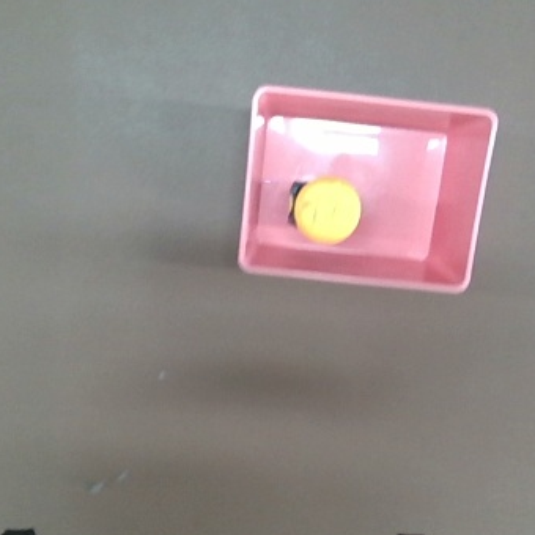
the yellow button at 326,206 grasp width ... 3.9 cm
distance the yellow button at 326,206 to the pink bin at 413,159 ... 11.1 cm
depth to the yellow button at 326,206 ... 35.4 cm
